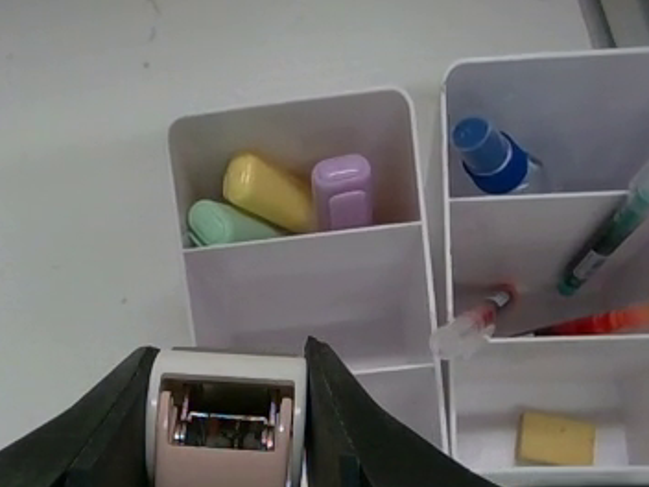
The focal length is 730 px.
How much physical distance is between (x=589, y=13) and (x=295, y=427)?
0.409 m

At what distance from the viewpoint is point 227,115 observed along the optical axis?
281 mm

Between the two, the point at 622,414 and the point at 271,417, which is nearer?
the point at 271,417

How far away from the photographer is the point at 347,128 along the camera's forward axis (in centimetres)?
28.9

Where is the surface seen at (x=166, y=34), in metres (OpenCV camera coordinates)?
(-0.100, -0.132, 0.457)

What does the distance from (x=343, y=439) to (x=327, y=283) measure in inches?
9.19

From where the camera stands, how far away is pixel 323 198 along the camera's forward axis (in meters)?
0.285

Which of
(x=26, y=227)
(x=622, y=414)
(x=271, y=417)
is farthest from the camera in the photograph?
(x=26, y=227)

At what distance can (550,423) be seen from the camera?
0.347 meters

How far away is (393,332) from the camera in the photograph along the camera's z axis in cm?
37.3

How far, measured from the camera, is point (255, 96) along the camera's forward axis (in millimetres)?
437

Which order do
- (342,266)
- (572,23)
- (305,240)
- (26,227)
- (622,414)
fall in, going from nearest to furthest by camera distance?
(305,240)
(342,266)
(622,414)
(26,227)
(572,23)

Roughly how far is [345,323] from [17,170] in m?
0.221

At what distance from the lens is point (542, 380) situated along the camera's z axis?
36.1 centimetres

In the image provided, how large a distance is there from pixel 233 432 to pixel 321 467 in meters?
0.016

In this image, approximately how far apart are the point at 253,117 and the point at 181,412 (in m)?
0.181

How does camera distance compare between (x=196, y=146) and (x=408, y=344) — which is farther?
(x=408, y=344)

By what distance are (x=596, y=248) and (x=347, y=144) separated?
11.5 centimetres

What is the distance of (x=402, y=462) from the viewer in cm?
8.6

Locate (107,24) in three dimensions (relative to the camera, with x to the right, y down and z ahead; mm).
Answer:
(-140, -141, 462)

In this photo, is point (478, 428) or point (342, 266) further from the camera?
point (478, 428)

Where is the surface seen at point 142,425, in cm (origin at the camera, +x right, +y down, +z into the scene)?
(-3.0, 3.0, 11.9)

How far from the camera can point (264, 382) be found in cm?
12.0
